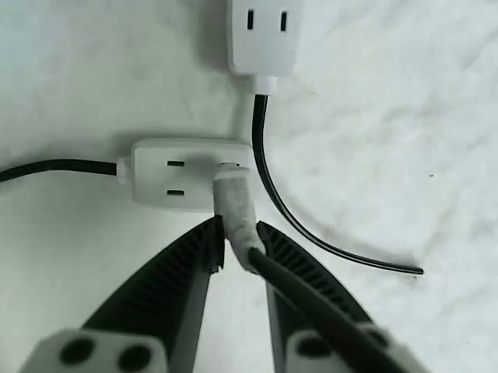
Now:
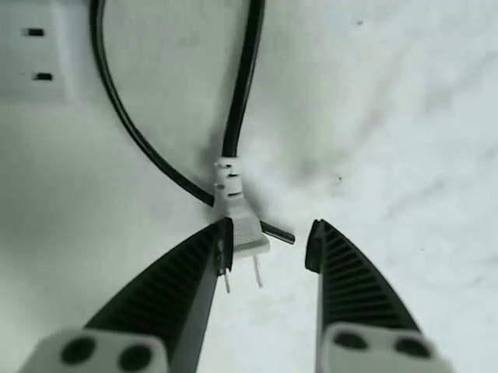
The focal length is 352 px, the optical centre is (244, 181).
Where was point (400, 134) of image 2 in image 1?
[458, 249]
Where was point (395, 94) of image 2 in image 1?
[457, 220]
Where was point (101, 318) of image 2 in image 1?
on the gripper
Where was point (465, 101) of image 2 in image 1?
out of view
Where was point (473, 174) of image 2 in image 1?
out of view
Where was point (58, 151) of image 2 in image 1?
hidden
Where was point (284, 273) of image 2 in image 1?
hidden
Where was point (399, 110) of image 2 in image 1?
[459, 232]
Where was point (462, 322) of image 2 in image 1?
out of view
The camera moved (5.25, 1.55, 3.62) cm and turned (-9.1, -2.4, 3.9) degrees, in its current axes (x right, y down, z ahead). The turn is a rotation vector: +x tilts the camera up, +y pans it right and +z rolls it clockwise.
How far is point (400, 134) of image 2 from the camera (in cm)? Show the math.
Match in image 1: (458, 249)
Lens distortion: small
With the camera's turn undone = (458, 249) rotated by (9.1, 2.4, -3.9) degrees = (478, 178)
Shift in x = 478 − 400 = 78 px
Pixels from centre = 478 − 244 = 234 px
Depth = (focal length × move right − pixels from centre × move ahead) / shift = (352 × 5.25 − 234 × 3.62) / 78 = (1848 − 847.08) / 78 = 1000.92 / 78 = 12.8 cm
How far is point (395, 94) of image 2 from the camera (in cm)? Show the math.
Match in image 1: (457, 220)
Lens distortion: small
With the camera's turn undone = (457, 220) rotated by (9.1, 2.4, -3.9) degrees = (478, 149)
Shift in x = 478 − 395 = 83 px
Pixels from centre = 478 − 244 = 234 px
Depth = (focal length × move right − pixels from centre × move ahead) / shift = (352 × 5.25 − 234 × 3.62) / 83 = (1848 − 847.08) / 83 = 1000.92 / 83 = 12.1 cm
